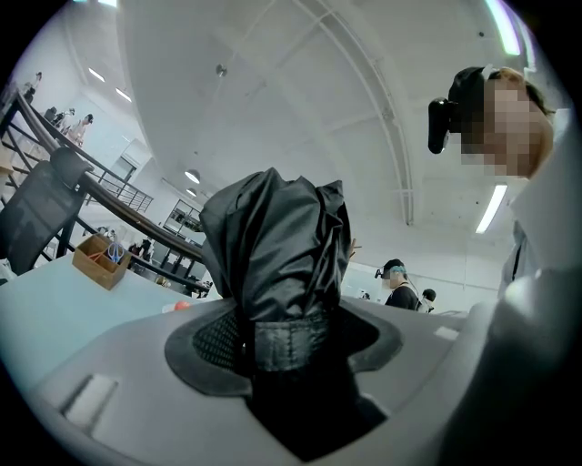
How much distance separates the camera from point (393, 239)? I need it in m. Digits only.
=> 3.65
Figure out whether point (296, 116) or point (390, 238) is nearer the camera.
=> point (296, 116)
What's the spatial distance between point (206, 120) and point (390, 238)? I need it in m. Digits only.
=> 6.21
Not the pixel distance, the real one: how far is point (176, 123) from point (393, 239)? I need it in m. Digits only.
=> 7.04
Does the camera see point (206, 120) at a greater distance than point (399, 152)? True or false?
=> True.
From the camera's point of view, which is nearer: point (176, 123) or point (395, 247)?
=> point (176, 123)
Judging from the image, how far is point (296, 116) from point (399, 152)? I need it in m. Digits only.
=> 1.93
